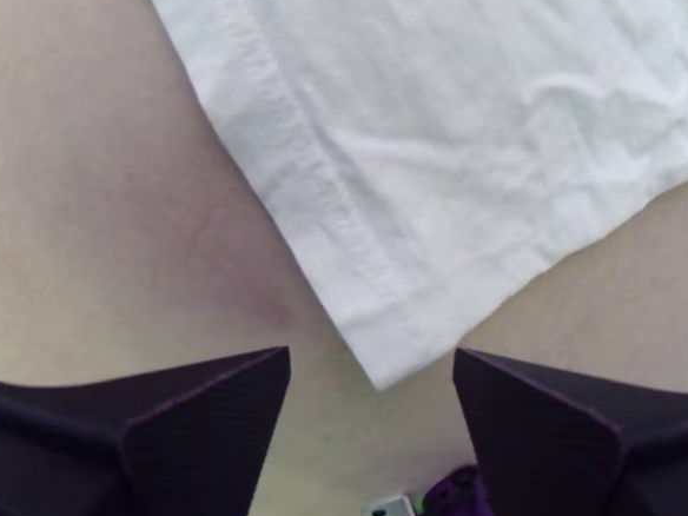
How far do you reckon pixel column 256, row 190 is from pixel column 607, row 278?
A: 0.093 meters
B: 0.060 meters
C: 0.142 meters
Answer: C
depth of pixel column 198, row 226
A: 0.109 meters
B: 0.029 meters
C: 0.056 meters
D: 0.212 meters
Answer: A
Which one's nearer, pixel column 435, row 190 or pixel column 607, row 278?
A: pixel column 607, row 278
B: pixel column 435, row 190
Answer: B
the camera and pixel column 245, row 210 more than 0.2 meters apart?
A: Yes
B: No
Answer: B
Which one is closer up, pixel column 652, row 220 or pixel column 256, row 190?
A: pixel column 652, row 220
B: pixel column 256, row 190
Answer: B
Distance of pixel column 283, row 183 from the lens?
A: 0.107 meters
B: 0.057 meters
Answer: A
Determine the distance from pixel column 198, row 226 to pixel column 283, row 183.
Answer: 0.027 meters
